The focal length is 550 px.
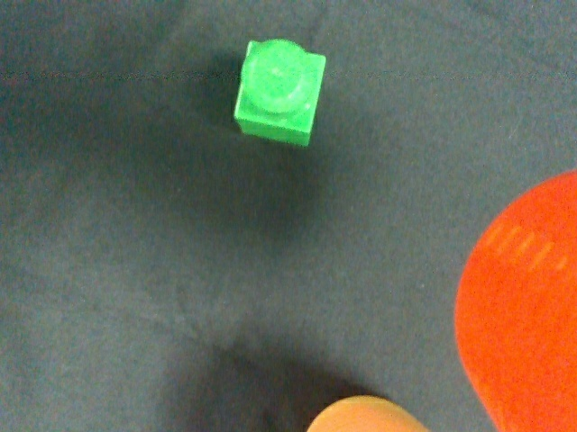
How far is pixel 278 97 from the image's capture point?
196 mm

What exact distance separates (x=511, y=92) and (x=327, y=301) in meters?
0.127

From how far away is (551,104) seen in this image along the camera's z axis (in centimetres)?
25.0

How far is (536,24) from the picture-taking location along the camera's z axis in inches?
9.83

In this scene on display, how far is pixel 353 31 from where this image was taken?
0.826 ft

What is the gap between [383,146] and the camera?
0.826 feet

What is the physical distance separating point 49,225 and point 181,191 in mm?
63

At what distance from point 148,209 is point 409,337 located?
0.438 feet

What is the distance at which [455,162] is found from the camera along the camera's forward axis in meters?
0.251

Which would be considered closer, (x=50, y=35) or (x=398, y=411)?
(x=398, y=411)

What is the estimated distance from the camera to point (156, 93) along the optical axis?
0.834 feet

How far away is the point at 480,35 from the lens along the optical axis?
25.0 centimetres

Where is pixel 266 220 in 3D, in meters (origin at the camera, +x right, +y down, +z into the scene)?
(-0.011, 0.002, 0.253)

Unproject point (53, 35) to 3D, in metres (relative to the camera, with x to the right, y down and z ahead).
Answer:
(-0.109, -0.084, 0.255)

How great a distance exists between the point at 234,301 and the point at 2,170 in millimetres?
123

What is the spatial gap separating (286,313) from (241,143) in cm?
8.1

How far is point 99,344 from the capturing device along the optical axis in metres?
0.253

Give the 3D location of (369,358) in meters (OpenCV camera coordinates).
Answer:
(0.036, 0.065, 0.251)

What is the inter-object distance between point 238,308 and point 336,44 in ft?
0.425
